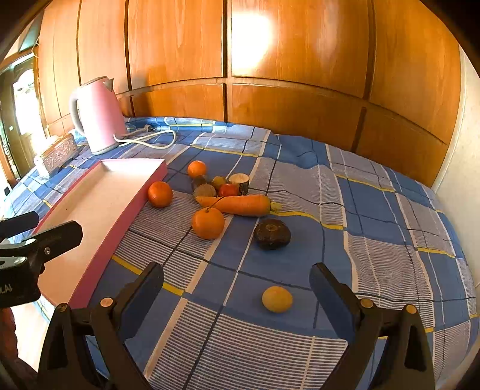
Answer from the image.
Suppose the image is mirrored top-to-bottom; is the small yellow fruit at column 277, row 299 then positioned lower in it than the carrot?
Answer: no
Would the carrot need a longer hook than the small yellow fruit at column 277, row 299 to pull it in to the camera?
Answer: yes
If a background remover erased everything farther away than the nearer of the carrot and the small yellow fruit at column 277, row 299, would the carrot survive?
Answer: no
For the tray at column 109, row 195 to come early in a sideways sweep across the picture, which side should the sweep start on, left or right?
Answer: left
Would rotating the camera to the left push the tray at column 109, row 195 further from the centre of view?
Answer: no
